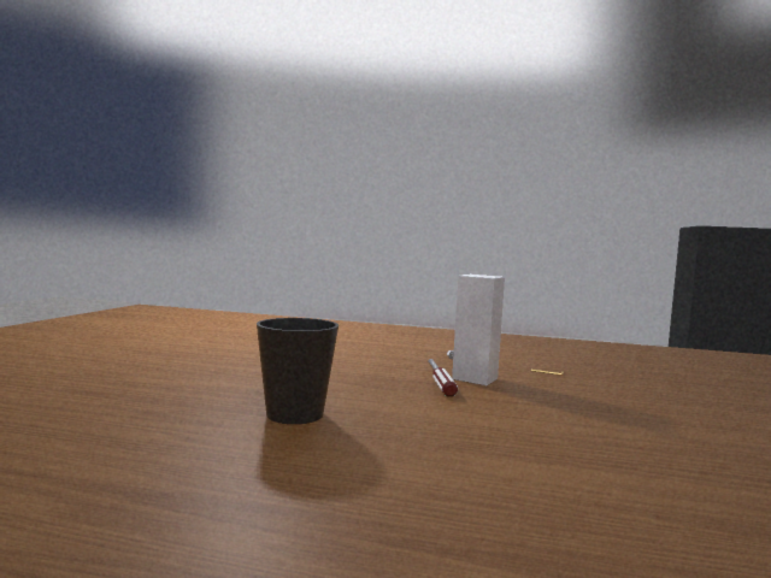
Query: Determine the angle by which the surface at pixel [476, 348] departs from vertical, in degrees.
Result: 0
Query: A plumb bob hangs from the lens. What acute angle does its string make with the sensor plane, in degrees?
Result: 5
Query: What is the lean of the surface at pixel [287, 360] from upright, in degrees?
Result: 8
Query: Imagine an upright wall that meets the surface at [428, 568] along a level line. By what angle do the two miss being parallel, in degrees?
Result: 90
